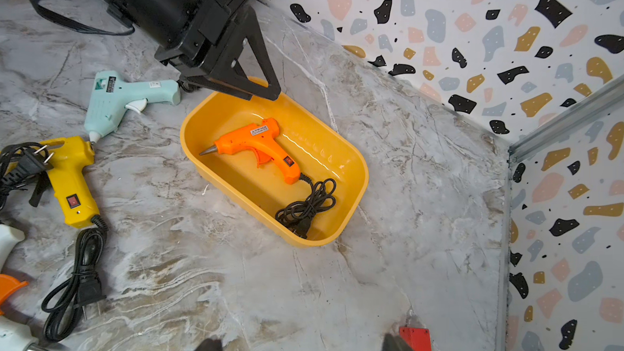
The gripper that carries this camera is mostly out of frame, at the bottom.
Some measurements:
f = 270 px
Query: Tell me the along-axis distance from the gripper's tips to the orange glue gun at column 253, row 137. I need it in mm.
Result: 337 mm from the fingertips.
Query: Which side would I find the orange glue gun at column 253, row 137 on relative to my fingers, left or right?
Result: The orange glue gun at column 253, row 137? left.
